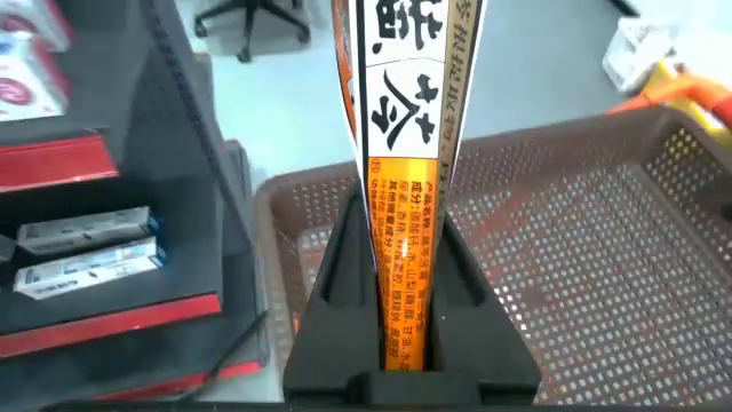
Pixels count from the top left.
Question: How much more distant than the surface at column 29, row 212 is the surface at column 232, row 69?
A. 0.830 m
B. 0.575 m
C. 1.199 m
Answer: C

Question: How much is the distance from the surface at column 44, row 152 to the surface at column 61, row 287?
A. 0.382 m
B. 0.565 m
Answer: A

Question: How distant is the surface at column 29, row 212 from the surface at column 280, row 25?
A. 3.090 m
B. 0.558 m
C. 0.987 m
D. 1.747 m
Answer: D

Question: The surface at column 34, row 256 — depth?
A. 0.334 m
B. 0.678 m
Answer: B

Question: distance from camera to the surface at column 44, row 152?
A. 0.074 m
B. 0.388 m
C. 0.128 m
D. 0.223 m
Answer: B

Question: Work out how far the surface at column 61, row 287 is from the camera's viewpoint.
A. 0.356 m
B. 0.649 m
Answer: B

